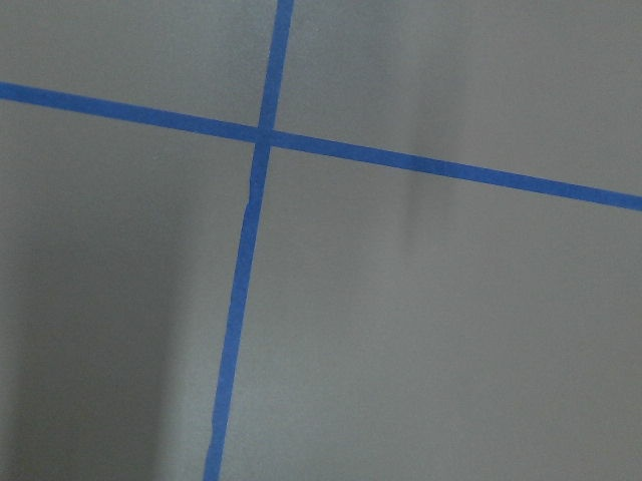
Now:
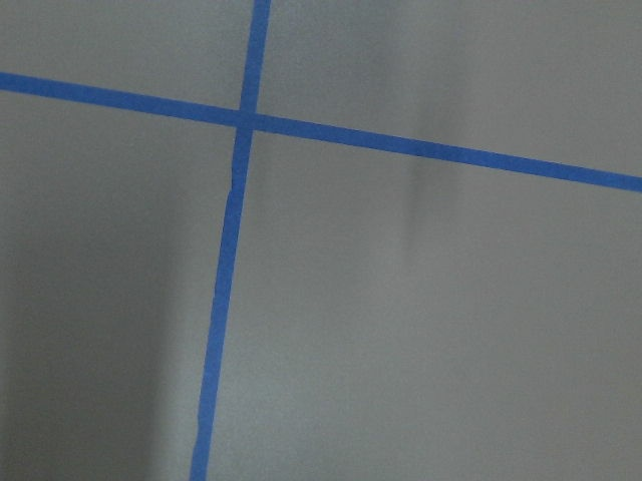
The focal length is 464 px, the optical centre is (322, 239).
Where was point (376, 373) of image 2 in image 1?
[384, 381]
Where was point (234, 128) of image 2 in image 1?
[252, 144]
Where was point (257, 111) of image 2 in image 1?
[274, 128]
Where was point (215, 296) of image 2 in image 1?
[231, 304]
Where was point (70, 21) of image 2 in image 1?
[100, 40]
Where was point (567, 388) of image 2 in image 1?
[567, 398]
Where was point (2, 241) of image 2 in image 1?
[28, 247]
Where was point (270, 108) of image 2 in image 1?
[287, 126]
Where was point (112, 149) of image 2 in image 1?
[136, 162]
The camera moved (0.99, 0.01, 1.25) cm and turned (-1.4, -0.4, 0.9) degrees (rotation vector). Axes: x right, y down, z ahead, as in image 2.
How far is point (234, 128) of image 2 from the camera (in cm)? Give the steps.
Same point in image 1: (252, 144)
Lens distortion: small
Corrected for the turn = (252, 144) rotated by (1.4, 0.4, -0.9) degrees = (253, 133)
Disparity in x = 253 - 234 = 19 px
Pixels from centre = 253 - 322 = -69 px
Depth = (focal length · move right - pixels from centre · move ahead) / disparity = (464 · 0.99 - (-69) · 1.25) / 19 = (459.36 - (-86.25)) / 19 = 545.61 / 19 = 28.7 cm
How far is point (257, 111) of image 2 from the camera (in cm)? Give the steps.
Same point in image 1: (274, 128)
Lens distortion: small
Corrected for the turn = (274, 128) rotated by (1.4, 0.4, -0.9) degrees = (275, 117)
Disparity in x = 275 - 257 = 18 px
Pixels from centre = 275 - 322 = -47 px
Depth = (focal length · move right - pixels from centre · move ahead) / disparity = (464 · 0.99 - (-47) · 1.25) / 18 = (459.36 - (-58.75)) / 18 = 518.11 / 18 = 28.8 cm
